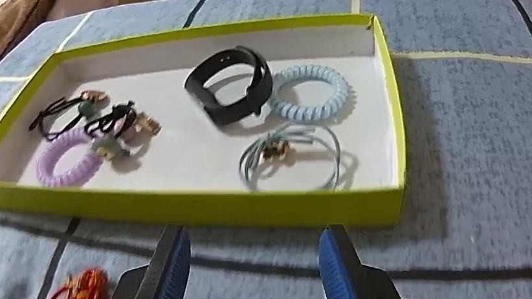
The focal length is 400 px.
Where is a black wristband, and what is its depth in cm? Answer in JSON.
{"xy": [259, 88], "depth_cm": 24.2}
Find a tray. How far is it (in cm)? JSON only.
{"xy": [184, 176], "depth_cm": 23.3}
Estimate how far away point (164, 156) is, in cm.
24.8
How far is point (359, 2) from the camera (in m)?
0.33
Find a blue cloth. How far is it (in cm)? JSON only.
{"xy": [521, 217], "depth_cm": 16.6}
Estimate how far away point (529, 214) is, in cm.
16.5
